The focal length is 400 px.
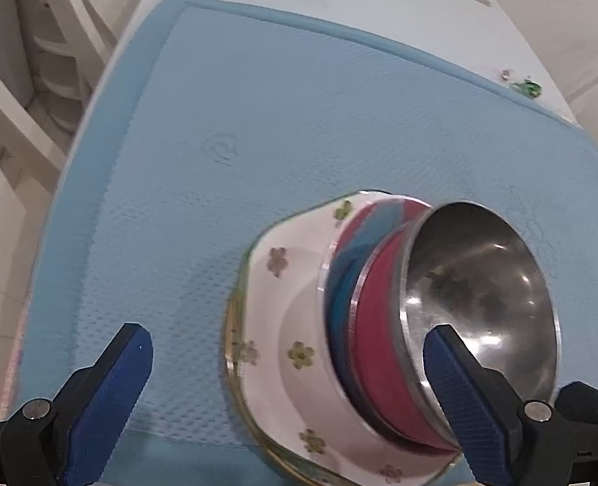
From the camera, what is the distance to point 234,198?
28.9 centimetres

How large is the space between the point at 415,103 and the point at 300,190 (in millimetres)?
203

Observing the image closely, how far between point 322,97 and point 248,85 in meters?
0.07

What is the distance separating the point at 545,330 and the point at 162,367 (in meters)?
0.22

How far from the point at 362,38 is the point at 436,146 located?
0.587 feet

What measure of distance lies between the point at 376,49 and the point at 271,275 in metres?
0.36

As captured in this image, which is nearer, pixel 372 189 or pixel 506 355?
pixel 506 355

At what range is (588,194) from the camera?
1.514ft

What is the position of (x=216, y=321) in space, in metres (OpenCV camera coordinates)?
(-0.052, 0.050, 0.244)

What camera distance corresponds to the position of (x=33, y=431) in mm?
62

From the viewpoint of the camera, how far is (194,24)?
1.221 feet

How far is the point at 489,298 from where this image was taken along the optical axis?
0.18m

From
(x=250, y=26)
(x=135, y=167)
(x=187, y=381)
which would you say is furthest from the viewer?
(x=250, y=26)

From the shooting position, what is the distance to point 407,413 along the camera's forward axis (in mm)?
139

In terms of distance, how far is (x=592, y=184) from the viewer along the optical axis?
0.48m

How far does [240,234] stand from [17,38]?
1165 millimetres

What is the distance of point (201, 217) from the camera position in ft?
0.90

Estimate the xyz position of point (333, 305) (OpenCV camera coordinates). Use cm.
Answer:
(1.5, 2.7, 16.8)

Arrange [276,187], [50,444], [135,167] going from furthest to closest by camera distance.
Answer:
1. [276,187]
2. [135,167]
3. [50,444]

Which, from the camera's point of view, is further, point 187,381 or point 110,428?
point 187,381

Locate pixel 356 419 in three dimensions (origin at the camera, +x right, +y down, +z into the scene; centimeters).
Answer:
(2.6, 7.8, 16.2)

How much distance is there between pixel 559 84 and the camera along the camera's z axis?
3.755ft

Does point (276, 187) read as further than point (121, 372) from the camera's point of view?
Yes
